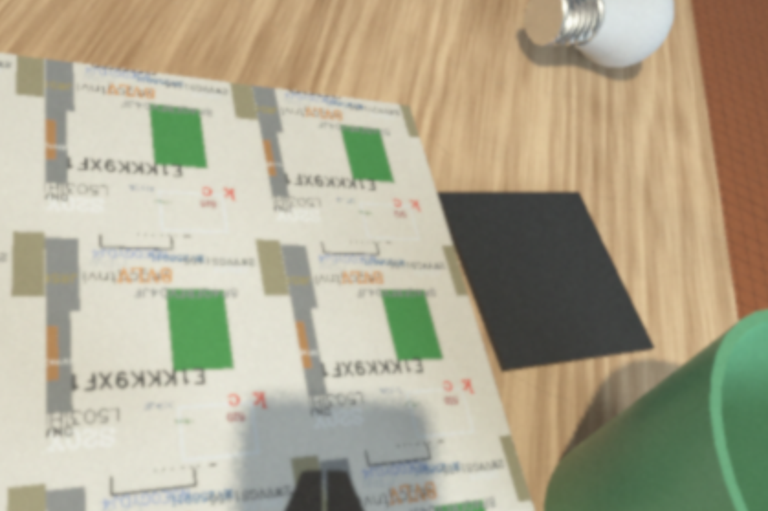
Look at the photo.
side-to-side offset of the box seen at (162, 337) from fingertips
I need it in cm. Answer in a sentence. Taken left-right from the claw, the box seen at (162, 337) is located 3.8 cm to the left.
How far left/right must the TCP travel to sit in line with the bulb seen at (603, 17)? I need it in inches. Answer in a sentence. Laterally, the bulb seen at (603, 17) lies away from the gripper tips by 5.1 in to the right.
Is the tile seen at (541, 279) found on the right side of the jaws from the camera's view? yes
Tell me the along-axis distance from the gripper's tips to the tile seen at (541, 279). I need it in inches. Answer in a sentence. Along where the gripper points, the separation between its tips and the tile seen at (541, 279) is 5.1 in.
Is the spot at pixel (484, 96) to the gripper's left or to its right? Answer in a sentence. The spot at pixel (484, 96) lies to the gripper's right.
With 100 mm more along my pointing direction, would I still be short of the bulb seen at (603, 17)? yes
